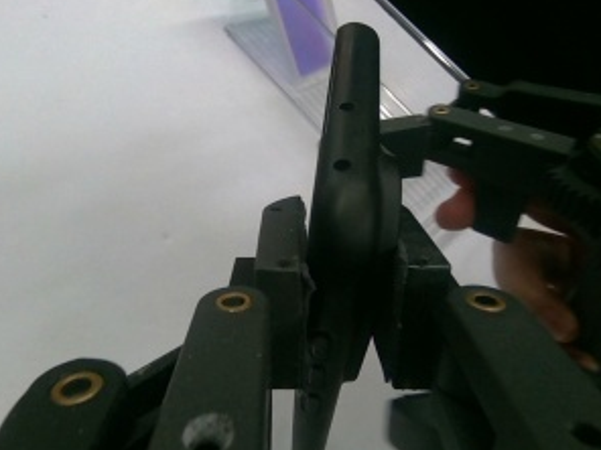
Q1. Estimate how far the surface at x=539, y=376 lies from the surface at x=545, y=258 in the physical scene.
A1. 14.5 cm

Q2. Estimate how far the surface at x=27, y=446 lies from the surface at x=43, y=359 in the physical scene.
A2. 18.9 cm

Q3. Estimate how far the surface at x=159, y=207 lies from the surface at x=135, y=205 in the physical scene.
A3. 1.5 cm

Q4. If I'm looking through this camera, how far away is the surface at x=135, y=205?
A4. 26.9 cm

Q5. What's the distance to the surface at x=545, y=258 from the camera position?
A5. 18.2 cm

